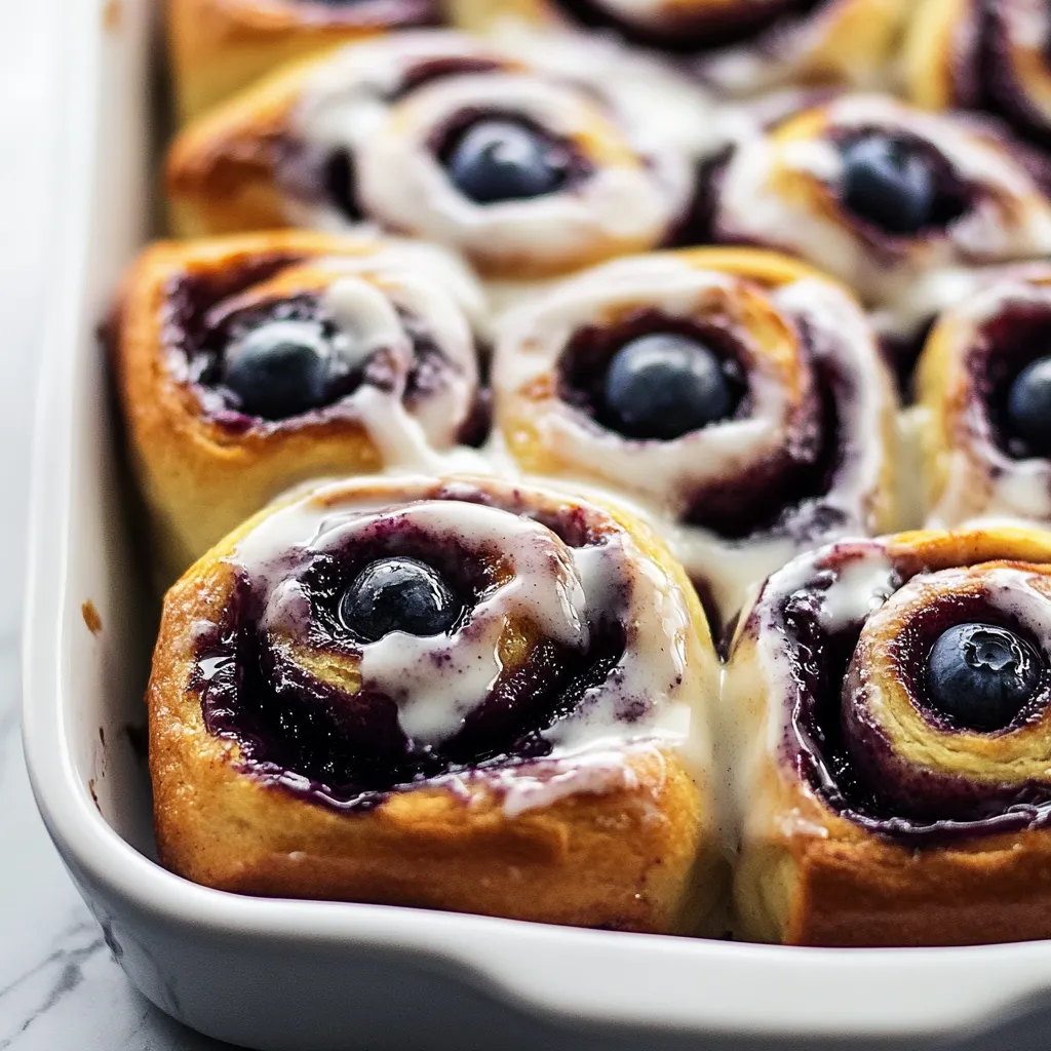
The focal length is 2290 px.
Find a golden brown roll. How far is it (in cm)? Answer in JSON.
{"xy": [442, 707], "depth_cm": 29.3}
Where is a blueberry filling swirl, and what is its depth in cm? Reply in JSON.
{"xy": [438, 641], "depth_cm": 29.4}
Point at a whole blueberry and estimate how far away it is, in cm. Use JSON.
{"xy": [664, 388], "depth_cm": 33.5}
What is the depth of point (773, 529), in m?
0.332
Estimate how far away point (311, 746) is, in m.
0.297
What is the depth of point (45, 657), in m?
0.299
